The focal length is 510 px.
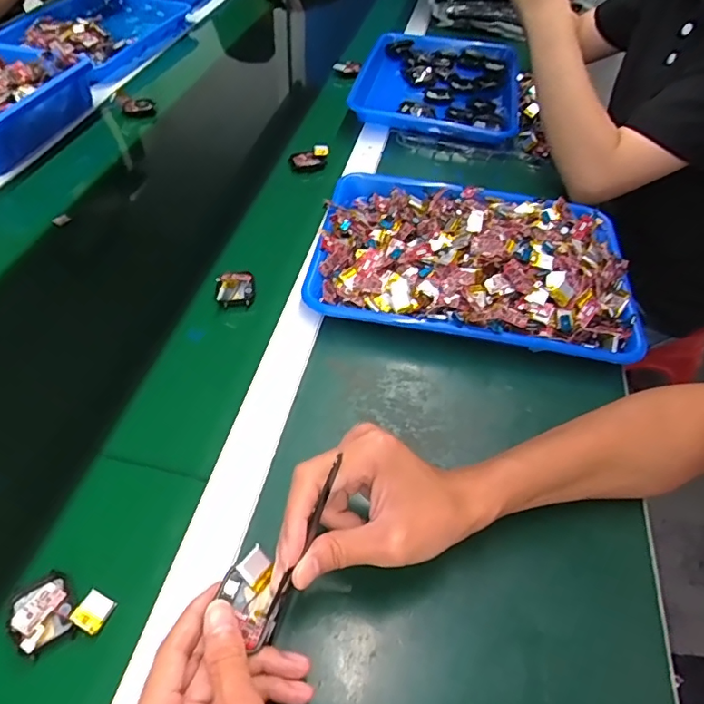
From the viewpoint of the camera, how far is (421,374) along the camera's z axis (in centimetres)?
47.8

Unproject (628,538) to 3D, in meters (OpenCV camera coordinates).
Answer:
(0.208, 0.141, 0.386)

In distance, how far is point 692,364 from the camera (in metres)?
0.973

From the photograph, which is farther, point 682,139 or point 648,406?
point 682,139

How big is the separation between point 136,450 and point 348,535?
0.704 feet

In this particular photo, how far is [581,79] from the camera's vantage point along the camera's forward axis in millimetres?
610

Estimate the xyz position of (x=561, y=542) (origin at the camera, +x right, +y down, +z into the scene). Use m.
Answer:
(0.153, 0.140, 0.375)

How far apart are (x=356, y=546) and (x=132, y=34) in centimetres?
101.3

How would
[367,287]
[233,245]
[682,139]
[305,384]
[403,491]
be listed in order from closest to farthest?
[403,491] → [305,384] → [367,287] → [682,139] → [233,245]

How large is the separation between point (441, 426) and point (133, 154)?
227.3 centimetres

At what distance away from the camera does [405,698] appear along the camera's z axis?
318 millimetres

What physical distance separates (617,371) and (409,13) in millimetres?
1020

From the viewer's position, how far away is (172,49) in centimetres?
102.1

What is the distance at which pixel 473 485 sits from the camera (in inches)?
13.19

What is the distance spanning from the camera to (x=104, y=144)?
0.754m

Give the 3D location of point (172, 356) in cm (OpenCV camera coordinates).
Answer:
(-17.2, 0.4, 49.0)

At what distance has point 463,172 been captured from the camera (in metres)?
0.750

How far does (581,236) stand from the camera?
0.554 metres

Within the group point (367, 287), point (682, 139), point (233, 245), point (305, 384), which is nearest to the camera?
point (305, 384)

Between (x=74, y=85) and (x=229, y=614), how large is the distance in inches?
29.54

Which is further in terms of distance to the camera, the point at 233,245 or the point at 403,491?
the point at 233,245

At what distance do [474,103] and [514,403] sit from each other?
0.536 metres

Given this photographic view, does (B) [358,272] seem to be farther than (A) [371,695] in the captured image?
Yes
